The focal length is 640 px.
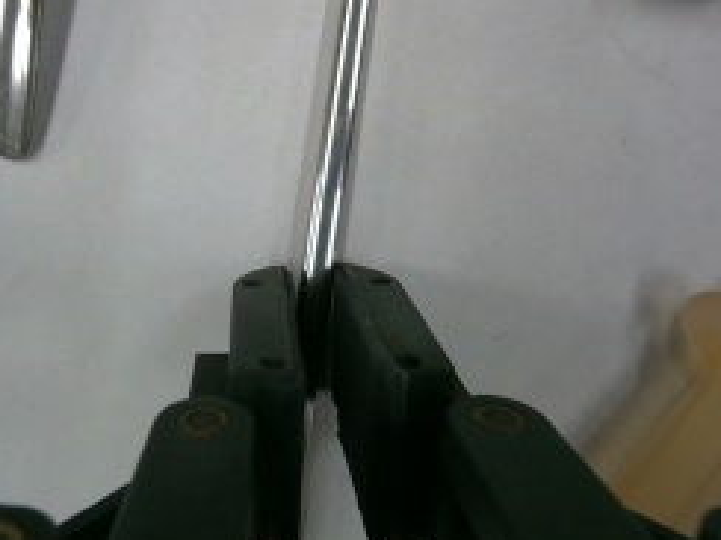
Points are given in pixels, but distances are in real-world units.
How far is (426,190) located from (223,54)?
40 mm

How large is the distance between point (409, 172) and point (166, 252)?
0.139ft

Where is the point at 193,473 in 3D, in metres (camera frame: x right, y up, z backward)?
(-0.015, -0.019, -0.057)

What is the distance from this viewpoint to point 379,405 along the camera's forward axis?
0.241 feet

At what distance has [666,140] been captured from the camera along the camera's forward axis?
4.30 inches

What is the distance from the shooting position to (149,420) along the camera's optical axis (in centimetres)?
10.9

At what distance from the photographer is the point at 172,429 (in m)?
0.063

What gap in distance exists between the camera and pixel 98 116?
10.2 cm

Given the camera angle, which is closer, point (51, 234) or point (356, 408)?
point (356, 408)

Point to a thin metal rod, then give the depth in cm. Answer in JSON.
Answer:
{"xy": [344, 98], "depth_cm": 10.5}

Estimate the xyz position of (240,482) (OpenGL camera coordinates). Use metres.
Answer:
(-0.011, -0.019, -0.057)

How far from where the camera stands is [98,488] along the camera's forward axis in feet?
0.359

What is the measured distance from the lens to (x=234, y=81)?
0.103m

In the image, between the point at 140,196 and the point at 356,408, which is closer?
the point at 356,408

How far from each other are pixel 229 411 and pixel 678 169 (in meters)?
0.082

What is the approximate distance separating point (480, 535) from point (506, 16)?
7.9cm

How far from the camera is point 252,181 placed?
0.345 ft
